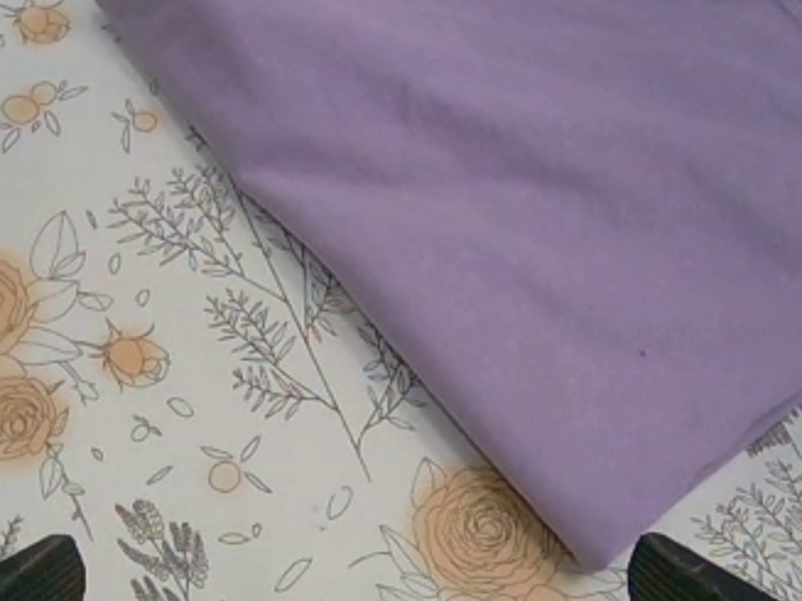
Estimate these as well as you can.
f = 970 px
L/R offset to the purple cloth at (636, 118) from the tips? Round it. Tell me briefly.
Close to 0.09 metres to the right.
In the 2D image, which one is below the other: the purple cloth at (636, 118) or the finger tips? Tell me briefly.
The finger tips appear below the purple cloth at (636, 118) in the 2D image.
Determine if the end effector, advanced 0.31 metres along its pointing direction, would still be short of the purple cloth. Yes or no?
no
